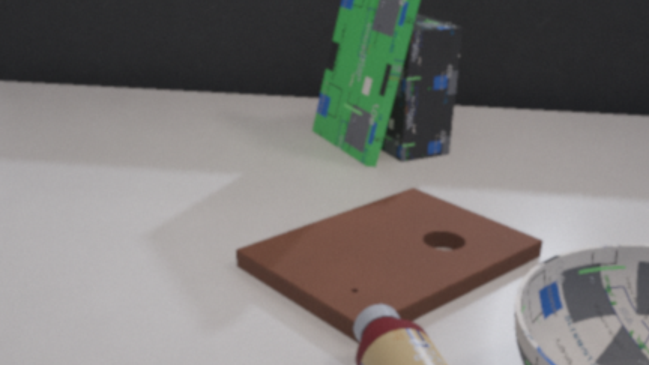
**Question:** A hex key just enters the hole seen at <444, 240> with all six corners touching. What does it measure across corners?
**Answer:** About 3.5 cm.

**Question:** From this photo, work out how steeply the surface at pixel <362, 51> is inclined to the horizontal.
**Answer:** About 77°.

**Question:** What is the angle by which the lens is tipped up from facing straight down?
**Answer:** About 68°.

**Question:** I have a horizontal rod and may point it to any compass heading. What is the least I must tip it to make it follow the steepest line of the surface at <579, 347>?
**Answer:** About 45°.

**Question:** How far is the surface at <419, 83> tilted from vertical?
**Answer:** About 0°.

